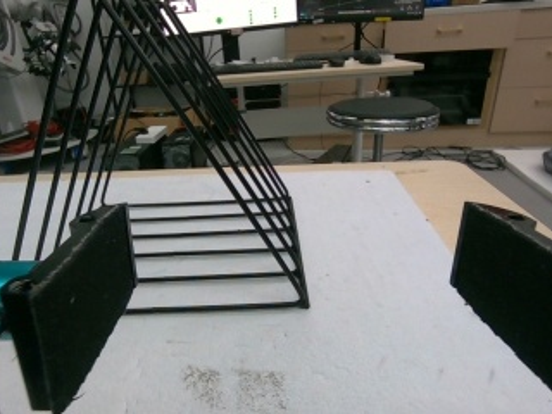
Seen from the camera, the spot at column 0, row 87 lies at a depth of 246.4 cm.
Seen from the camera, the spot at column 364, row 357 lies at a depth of 19.2 cm.
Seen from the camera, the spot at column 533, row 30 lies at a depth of 215.3 cm.
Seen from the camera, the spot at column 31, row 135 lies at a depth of 256.9 cm.
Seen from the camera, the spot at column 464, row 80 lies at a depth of 235.1 cm.
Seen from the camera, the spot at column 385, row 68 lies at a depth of 139.1 cm.
